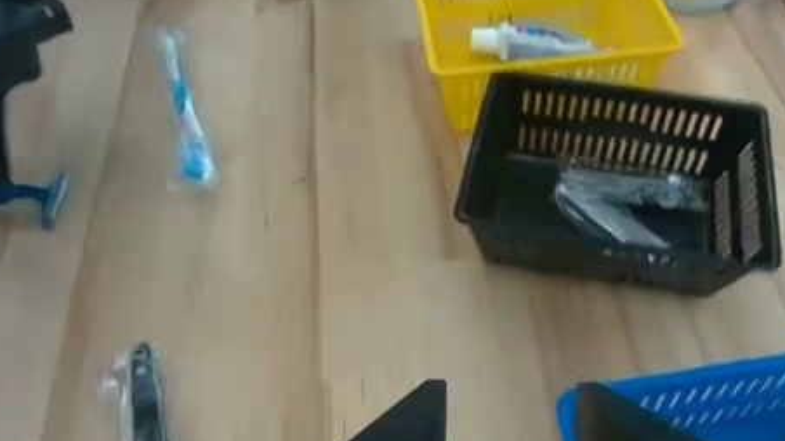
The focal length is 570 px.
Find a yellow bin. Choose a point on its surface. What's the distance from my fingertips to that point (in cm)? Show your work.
Where the fingertips would meet: pixel (521, 402), depth ≈ 10.9 cm
Yellow bin: pixel (620, 16), depth ≈ 39.0 cm
Forward = object depth - fingertip depth = 39.0 - 10.9 = 28.1 cm
Right of the fingertips ≈ 9.7 cm
Down from the fingertips ≈ -22.0 cm
Distance = √(forward² + right² + down²) = √(28.1² + 9.7² + (-22.0)²) = 37.0 cm
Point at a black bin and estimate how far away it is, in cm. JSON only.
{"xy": [551, 118], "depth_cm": 33.6}
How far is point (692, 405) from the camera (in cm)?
24.6
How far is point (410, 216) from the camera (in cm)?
33.8
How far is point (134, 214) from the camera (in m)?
0.339
